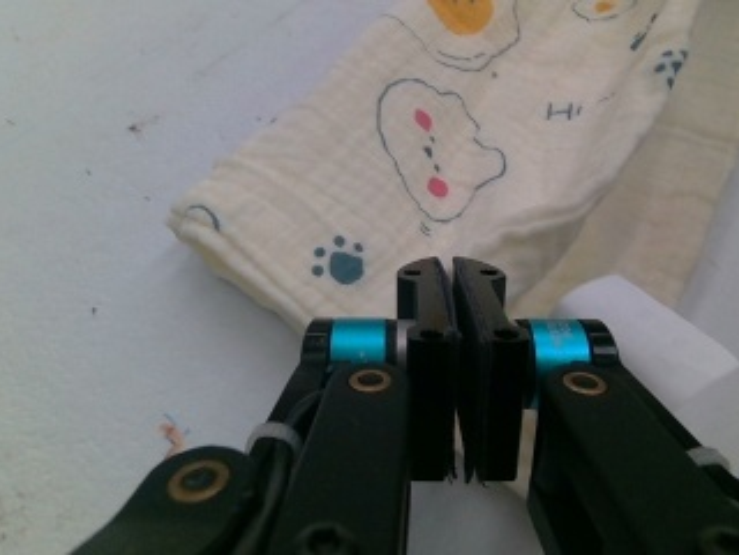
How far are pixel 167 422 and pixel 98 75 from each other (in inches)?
7.11

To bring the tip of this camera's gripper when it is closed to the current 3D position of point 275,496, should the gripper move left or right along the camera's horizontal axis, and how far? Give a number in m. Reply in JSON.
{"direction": "left", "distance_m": 0.027}

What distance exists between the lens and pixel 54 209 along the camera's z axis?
0.191m

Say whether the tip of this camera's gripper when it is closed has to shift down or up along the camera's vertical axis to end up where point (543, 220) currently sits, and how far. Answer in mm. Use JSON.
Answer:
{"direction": "up", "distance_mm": 25}

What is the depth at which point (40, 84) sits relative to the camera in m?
0.238

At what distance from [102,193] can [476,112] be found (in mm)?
146

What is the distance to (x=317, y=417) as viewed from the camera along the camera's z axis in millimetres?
64

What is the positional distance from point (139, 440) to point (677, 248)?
0.171 metres

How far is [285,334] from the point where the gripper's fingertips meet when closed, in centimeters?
5.6

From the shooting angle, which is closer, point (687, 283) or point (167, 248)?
point (687, 283)

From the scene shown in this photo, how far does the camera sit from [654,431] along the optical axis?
0.194ft

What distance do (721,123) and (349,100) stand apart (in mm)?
144

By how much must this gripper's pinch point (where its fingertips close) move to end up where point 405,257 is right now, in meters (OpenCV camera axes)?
(-0.005, -0.014, 0.042)

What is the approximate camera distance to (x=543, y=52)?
215 mm

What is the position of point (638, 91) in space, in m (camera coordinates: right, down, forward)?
(0.091, -0.063, 0.164)

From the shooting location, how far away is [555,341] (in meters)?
0.080

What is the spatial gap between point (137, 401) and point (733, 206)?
200 millimetres

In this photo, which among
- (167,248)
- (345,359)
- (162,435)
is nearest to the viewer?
(345,359)

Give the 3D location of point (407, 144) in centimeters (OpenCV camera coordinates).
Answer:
(1.4, -4.8, 18.0)

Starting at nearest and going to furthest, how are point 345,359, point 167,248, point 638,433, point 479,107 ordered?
point 638,433 → point 345,359 → point 167,248 → point 479,107

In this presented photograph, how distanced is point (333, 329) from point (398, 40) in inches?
6.12

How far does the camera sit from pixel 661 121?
0.189 metres

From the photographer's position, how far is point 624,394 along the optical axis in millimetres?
67

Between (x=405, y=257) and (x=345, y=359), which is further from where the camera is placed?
(x=405, y=257)

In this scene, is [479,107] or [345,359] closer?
[345,359]

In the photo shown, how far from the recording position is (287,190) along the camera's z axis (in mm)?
161

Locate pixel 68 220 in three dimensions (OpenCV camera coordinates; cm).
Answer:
(-10.9, -2.0, 18.7)
